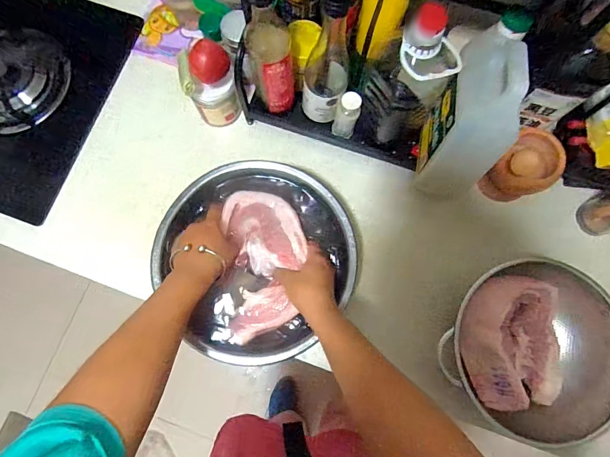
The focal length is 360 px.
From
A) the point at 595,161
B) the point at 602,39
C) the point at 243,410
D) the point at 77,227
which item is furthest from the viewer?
the point at 243,410

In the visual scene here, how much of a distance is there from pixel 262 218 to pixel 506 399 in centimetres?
44.0

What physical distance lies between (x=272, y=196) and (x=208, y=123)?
205mm

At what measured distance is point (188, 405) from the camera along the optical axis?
1.276 m

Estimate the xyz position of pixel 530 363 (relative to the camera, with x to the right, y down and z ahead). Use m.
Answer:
(0.334, 0.199, 0.538)

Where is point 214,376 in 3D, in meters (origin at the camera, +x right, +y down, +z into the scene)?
(-0.325, 0.534, 1.309)

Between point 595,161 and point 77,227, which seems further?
point 77,227

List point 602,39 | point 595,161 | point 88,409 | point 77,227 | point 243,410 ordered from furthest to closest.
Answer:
point 243,410
point 77,227
point 595,161
point 602,39
point 88,409

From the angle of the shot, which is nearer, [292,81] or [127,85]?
[292,81]

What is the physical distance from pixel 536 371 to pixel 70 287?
2.297 metres

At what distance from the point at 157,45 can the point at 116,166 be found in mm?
244

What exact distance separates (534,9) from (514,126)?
17.0 cm

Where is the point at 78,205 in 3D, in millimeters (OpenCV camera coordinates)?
(-399, -40, 641)

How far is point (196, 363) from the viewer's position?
1318mm

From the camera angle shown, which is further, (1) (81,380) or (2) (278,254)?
(2) (278,254)

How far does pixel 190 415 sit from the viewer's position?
1268mm

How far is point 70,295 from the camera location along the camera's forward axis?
6.842ft

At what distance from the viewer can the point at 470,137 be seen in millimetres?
459

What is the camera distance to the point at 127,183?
0.653 m

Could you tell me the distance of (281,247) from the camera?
0.535 m

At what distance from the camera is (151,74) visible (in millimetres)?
671

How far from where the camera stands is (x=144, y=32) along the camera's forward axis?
703 millimetres

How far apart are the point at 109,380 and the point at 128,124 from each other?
1.565ft
